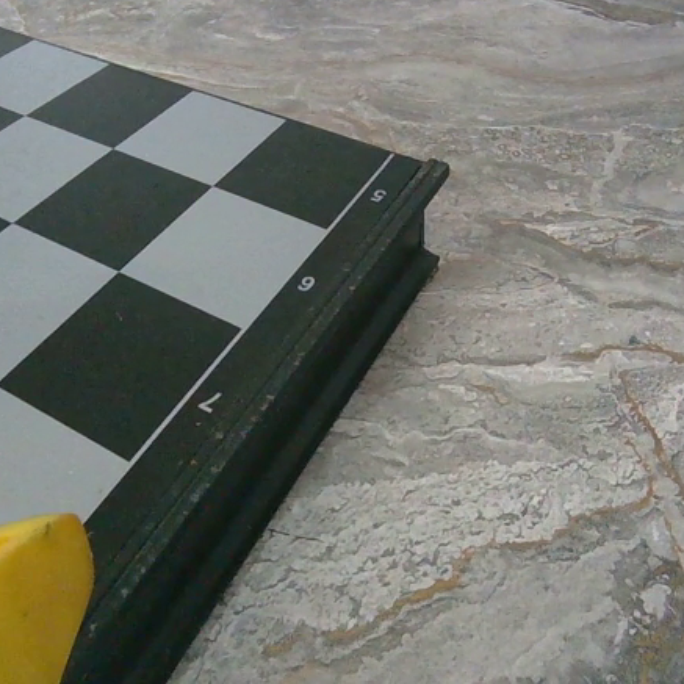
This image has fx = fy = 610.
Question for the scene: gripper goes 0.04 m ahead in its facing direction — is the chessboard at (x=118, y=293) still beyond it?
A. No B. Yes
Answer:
B.
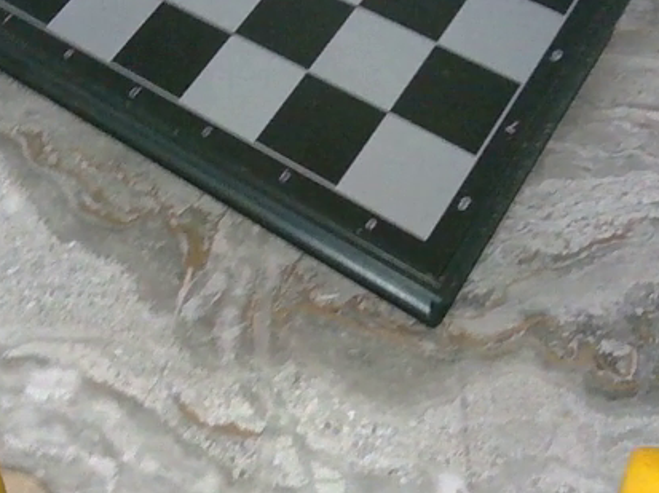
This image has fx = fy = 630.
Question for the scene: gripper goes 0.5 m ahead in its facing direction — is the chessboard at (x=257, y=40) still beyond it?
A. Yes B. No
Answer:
B.
